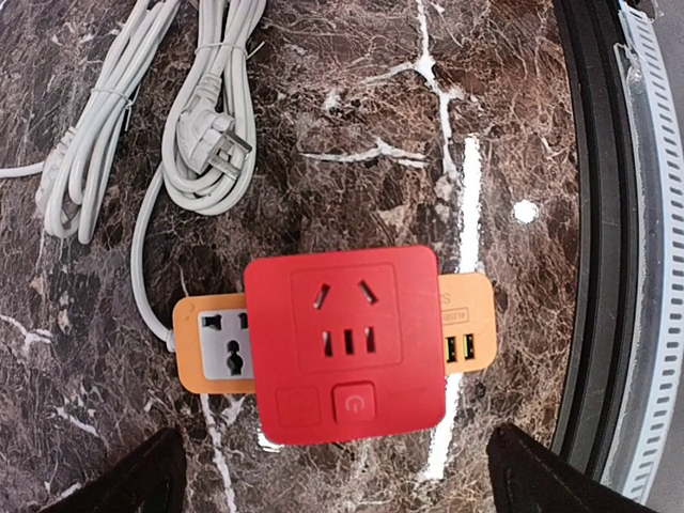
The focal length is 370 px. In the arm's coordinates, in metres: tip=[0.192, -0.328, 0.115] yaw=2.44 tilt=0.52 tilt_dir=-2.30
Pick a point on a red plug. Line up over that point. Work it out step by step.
Red plug: pixel (345, 325)
Going straight down, the gripper lands at: (341, 437)
Error right in the picture ≈ 0.002 m
Error up in the picture ≈ 0.036 m
Picture right, in the arm's axes = (cos(yaw), sin(yaw)) = (cos(2.44), sin(2.44)) = (-0.764, 0.645)
Picture up, in the arm's axes = (-sin(yaw), cos(yaw)) = (-0.645, -0.764)
Move = error right × picture right + error up × picture up = 0.002 × (-0.764, 0.645) + 0.036 × (-0.645, -0.764) = (-0.025, -0.026) m
New position = tip + move = (0.192, -0.328) + (-0.025, -0.026) = (0.167, -0.354) m
Length of the move = √((-0.025)² + (-0.026)²) = 0.036 m
Lined up before the move (within 0.02 m)? 0.036 ≥ 0.02, so no
